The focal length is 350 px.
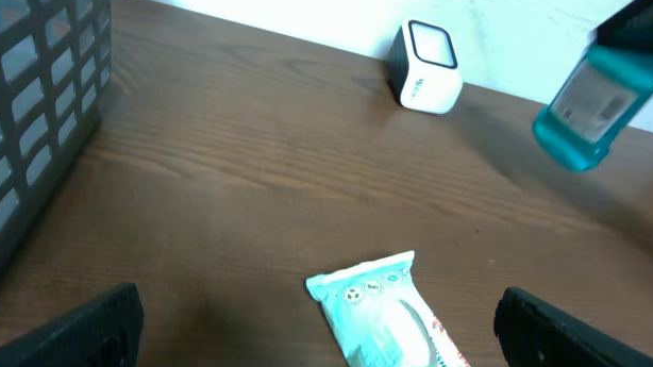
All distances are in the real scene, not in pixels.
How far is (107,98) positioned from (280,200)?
195 mm

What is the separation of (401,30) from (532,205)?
295 millimetres

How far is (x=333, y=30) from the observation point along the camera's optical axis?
0.55 meters

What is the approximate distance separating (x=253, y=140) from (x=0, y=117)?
207 mm

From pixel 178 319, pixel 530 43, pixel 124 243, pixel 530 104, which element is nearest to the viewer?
pixel 178 319

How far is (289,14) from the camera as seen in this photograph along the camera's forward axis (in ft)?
1.74

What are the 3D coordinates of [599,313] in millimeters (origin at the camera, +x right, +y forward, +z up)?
(256, 319, -122)

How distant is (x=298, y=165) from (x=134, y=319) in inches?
10.24

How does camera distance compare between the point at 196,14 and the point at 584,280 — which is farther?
the point at 196,14

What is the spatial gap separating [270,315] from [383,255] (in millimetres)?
109

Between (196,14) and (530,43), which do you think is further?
(530,43)

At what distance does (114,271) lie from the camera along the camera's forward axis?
217mm

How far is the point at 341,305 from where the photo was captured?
22.8cm

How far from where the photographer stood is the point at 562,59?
0.62 metres

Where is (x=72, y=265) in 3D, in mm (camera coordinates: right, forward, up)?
(-158, 213, -51)

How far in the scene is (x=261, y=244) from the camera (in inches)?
10.43

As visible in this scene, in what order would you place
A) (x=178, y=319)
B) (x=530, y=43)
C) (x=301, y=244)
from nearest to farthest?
1. (x=178, y=319)
2. (x=301, y=244)
3. (x=530, y=43)

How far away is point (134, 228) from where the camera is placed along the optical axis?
242 mm

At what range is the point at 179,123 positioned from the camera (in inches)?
13.05

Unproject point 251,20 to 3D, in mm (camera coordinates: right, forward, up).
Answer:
(-115, 531, 250)

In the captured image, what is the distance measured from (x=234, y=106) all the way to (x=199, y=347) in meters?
0.25

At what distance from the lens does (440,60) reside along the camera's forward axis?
1.558ft

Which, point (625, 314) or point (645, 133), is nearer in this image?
point (625, 314)
